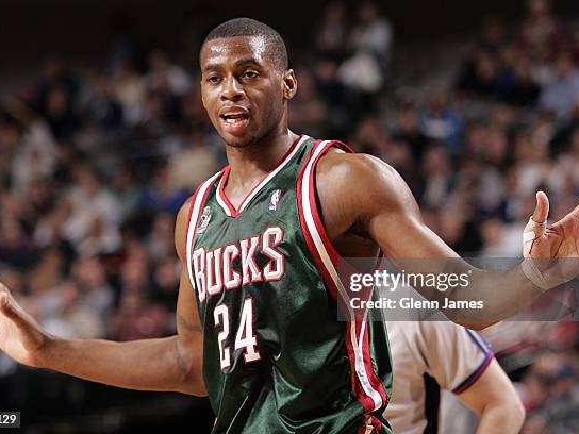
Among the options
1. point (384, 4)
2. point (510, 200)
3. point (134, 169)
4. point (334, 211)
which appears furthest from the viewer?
point (384, 4)

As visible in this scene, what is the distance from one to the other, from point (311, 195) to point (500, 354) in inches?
239

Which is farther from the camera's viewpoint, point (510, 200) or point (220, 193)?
point (510, 200)

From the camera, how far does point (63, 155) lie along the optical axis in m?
25.1

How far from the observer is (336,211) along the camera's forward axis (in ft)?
21.3

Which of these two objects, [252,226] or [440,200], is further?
[440,200]

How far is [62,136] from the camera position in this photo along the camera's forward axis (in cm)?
2671

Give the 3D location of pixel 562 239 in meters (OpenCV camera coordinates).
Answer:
(0.73, 0.06, 5.86)

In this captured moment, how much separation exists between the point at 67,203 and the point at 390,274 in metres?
15.5

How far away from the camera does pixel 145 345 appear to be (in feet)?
25.2

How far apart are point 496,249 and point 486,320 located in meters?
11.4

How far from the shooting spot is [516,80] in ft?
75.3

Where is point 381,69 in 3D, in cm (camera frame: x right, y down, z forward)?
(108, -173, 2554)

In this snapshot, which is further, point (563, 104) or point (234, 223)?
point (563, 104)

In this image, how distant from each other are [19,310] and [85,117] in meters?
19.8

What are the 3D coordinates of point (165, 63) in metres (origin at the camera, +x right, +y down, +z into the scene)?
(-1.52, -1.89, 26.76)

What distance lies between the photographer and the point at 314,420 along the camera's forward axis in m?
6.48

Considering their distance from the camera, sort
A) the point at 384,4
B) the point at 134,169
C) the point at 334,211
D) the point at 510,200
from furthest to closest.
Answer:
the point at 384,4 → the point at 134,169 → the point at 510,200 → the point at 334,211

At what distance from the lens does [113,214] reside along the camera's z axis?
22710mm

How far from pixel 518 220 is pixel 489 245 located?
588 millimetres

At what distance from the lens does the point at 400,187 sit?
20.8ft

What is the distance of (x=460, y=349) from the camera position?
850 cm

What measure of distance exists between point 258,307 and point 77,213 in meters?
16.7
